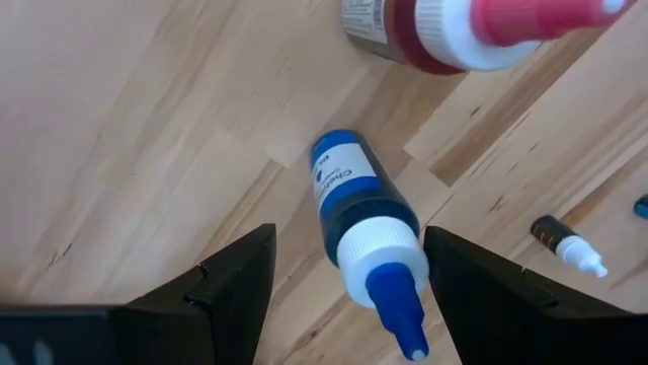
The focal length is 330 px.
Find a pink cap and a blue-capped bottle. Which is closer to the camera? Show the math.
Pink cap: pixel (511, 21), depth ≈ 5.9 cm
Blue-capped bottle: pixel (368, 217), depth ≈ 10.5 cm
Comparison: 5.9 < 10.5
Answer: pink cap
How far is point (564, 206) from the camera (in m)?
0.229
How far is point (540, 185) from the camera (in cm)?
21.6
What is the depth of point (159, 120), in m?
0.163
